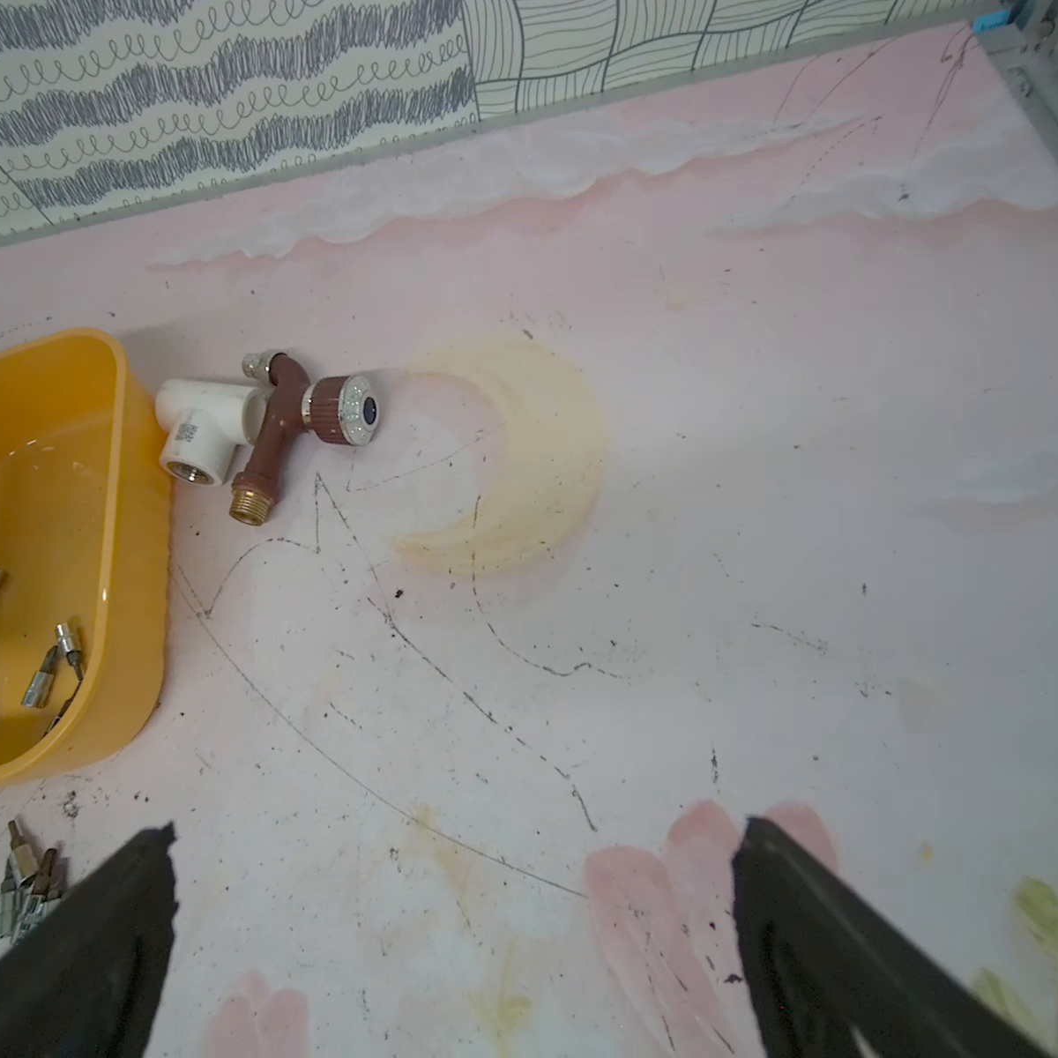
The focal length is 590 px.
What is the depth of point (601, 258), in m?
0.384
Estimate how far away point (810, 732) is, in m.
0.256
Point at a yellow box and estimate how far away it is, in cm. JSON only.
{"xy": [23, 479], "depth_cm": 40.9}
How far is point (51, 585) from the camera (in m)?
0.369
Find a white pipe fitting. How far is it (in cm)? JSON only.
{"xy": [204, 413], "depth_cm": 35.6}
